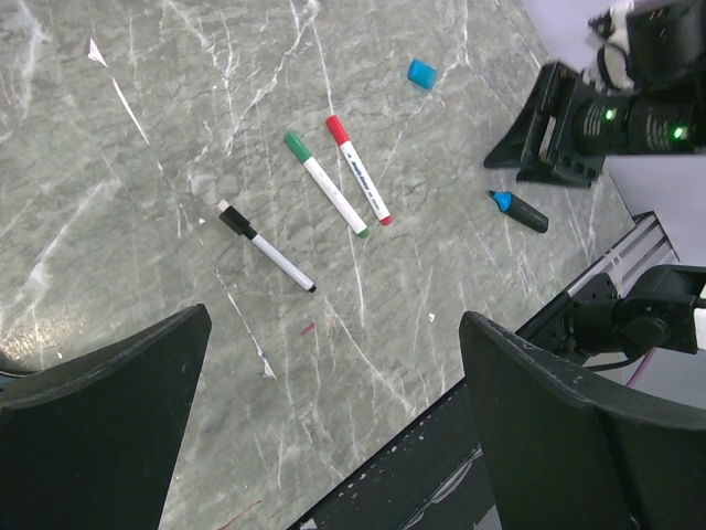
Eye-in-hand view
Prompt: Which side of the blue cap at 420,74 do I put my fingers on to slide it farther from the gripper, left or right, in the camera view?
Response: Left

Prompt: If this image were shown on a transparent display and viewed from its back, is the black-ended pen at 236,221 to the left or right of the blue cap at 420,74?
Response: Right

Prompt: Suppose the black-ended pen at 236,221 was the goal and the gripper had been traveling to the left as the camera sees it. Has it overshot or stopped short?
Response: Stopped short

